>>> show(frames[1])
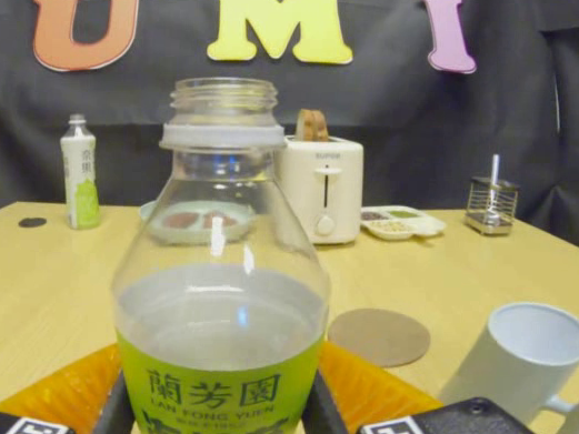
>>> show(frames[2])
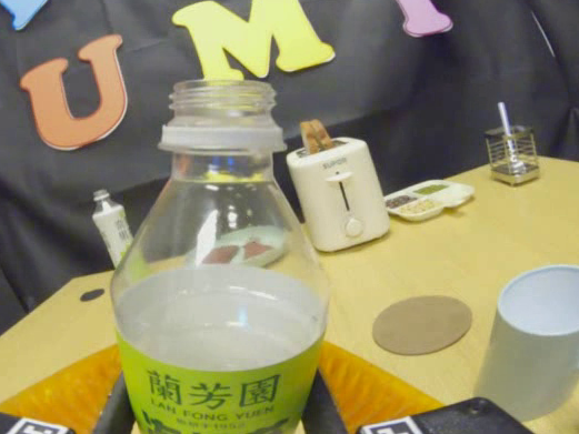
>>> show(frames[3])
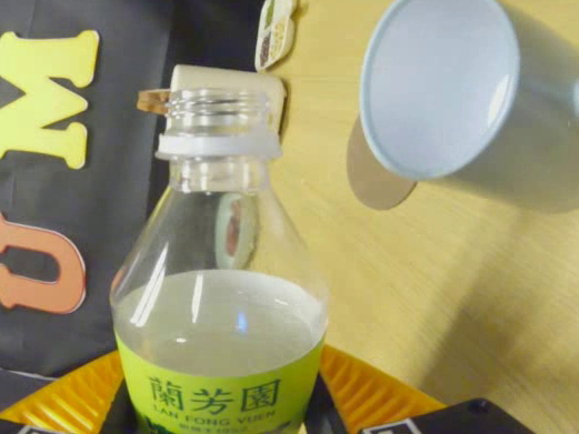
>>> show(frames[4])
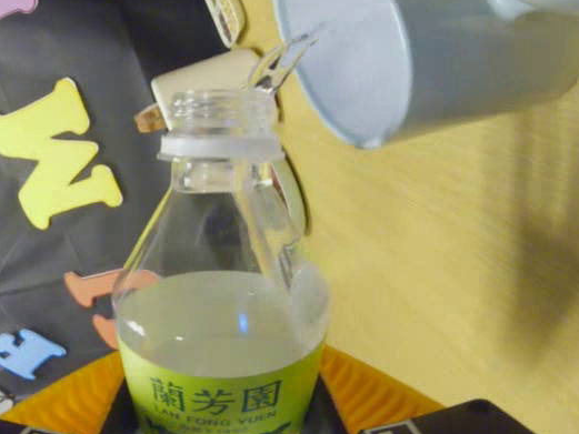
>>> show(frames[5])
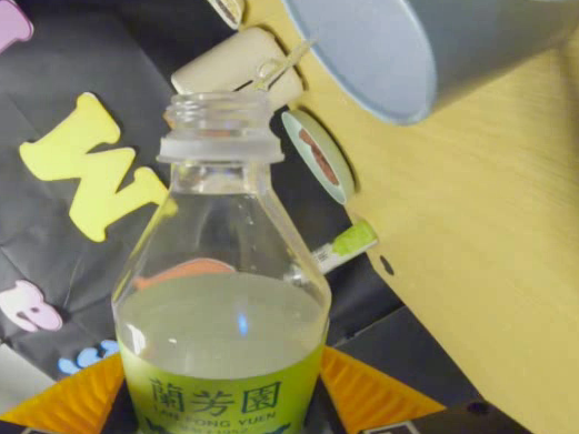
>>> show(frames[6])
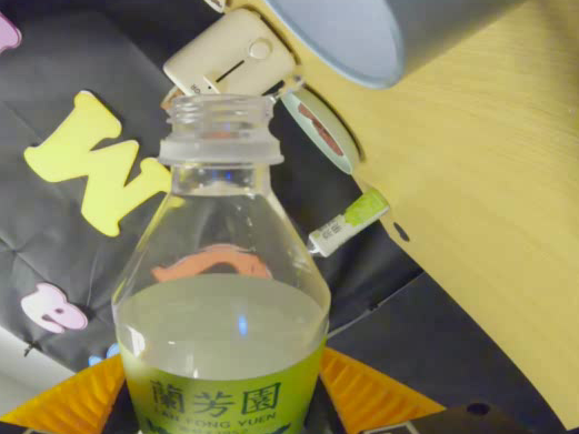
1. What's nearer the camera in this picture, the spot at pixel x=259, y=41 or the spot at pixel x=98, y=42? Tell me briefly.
I'd say the spot at pixel x=259, y=41.
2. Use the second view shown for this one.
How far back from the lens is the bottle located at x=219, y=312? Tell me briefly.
The depth is 8.3cm.
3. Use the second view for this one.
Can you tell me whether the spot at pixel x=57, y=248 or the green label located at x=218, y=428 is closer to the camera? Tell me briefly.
Looks like the green label located at x=218, y=428.
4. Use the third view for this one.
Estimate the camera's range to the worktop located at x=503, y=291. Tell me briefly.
Maybe 15.9cm.
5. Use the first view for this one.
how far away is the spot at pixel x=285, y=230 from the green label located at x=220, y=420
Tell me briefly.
About 6.7cm, straight-line.
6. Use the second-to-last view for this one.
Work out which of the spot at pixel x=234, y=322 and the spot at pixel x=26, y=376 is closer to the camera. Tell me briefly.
That's the spot at pixel x=234, y=322.
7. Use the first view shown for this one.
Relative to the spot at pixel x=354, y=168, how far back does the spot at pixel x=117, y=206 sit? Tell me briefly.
20.3cm farther.
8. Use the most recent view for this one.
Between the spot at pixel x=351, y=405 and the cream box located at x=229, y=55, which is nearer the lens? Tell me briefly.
The spot at pixel x=351, y=405 is nearer the lens.
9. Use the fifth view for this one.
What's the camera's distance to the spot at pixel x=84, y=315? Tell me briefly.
About 95.4cm.
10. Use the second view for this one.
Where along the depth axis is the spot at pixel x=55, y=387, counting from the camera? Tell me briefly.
Roughly 8.5cm from the viewpoint.
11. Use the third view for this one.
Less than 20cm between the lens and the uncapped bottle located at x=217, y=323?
Yes.
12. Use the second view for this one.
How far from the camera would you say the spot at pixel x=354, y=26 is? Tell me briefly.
Looks like 74.7cm.
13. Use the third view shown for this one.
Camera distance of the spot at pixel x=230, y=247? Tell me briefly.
Around 8.5cm.
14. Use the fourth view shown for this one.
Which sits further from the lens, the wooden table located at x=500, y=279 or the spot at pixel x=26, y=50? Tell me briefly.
the spot at pixel x=26, y=50
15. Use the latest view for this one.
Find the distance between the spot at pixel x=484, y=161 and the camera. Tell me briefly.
Somewhere near 27.3cm.
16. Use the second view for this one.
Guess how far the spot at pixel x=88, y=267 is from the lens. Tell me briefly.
Looks like 81.6cm.
